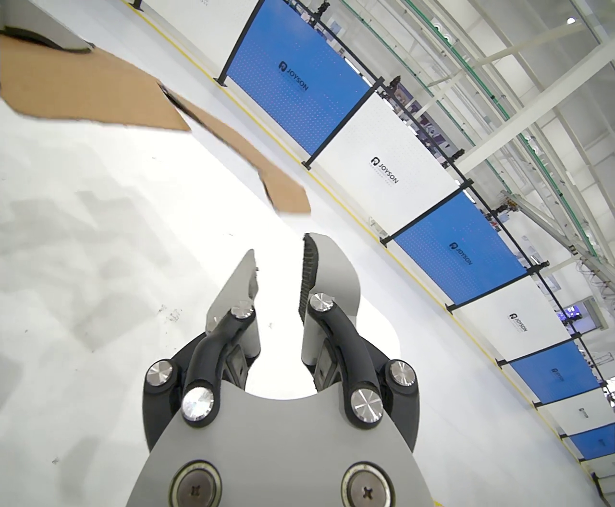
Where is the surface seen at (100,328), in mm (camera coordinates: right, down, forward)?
(-176, 72, 214)

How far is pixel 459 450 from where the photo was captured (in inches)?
61.44

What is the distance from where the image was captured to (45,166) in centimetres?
26.2

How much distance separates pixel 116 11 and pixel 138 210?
3410 mm

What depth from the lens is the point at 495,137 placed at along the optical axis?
7.354 ft

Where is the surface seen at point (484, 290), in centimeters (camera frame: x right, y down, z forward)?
(255.5, 52.6, 289.6)

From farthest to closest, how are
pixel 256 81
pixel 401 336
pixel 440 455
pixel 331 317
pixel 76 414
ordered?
pixel 256 81, pixel 401 336, pixel 440 455, pixel 76 414, pixel 331 317

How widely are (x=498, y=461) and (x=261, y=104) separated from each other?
4240 mm

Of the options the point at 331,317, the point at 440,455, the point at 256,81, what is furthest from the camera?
the point at 256,81

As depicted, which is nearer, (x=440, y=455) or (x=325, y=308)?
(x=325, y=308)

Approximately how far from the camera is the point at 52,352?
184 mm

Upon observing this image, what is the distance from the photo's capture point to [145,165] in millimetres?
359

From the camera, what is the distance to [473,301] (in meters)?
3.023

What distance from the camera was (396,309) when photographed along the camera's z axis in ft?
7.052

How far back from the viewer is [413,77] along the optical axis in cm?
394.0

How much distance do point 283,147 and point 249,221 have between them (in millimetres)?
2499

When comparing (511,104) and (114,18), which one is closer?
(114,18)

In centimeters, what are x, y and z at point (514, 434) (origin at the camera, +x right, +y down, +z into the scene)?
(254.9, 206.5, 230.4)

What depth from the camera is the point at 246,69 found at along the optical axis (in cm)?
248.4

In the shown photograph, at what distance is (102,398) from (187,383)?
19.4 cm

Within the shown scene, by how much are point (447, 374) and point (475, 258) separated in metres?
1.504

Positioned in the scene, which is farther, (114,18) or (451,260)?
(451,260)

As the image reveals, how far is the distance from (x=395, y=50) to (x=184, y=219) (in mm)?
5289
